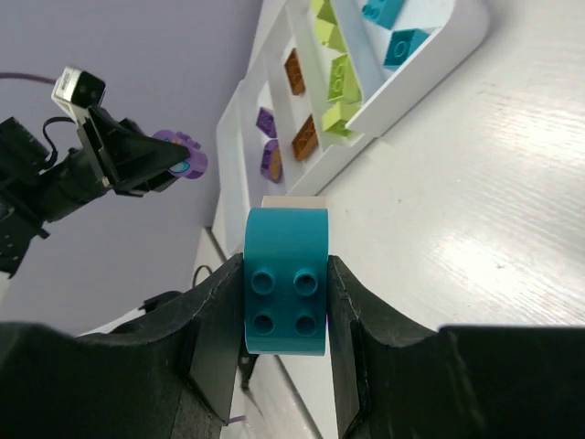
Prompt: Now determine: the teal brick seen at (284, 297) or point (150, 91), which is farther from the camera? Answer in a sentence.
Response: Between the teal brick seen at (284, 297) and point (150, 91), the greater distance from the camera belongs to point (150, 91).

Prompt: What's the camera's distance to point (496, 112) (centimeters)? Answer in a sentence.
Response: The distance between the lens and point (496, 112) is 25.4 cm.

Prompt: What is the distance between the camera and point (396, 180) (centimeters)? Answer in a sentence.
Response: Point (396, 180) is at a depth of 33.3 cm.

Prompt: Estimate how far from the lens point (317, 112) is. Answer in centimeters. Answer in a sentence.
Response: Point (317, 112) is at a depth of 40.8 cm.

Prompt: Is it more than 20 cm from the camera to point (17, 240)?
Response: yep

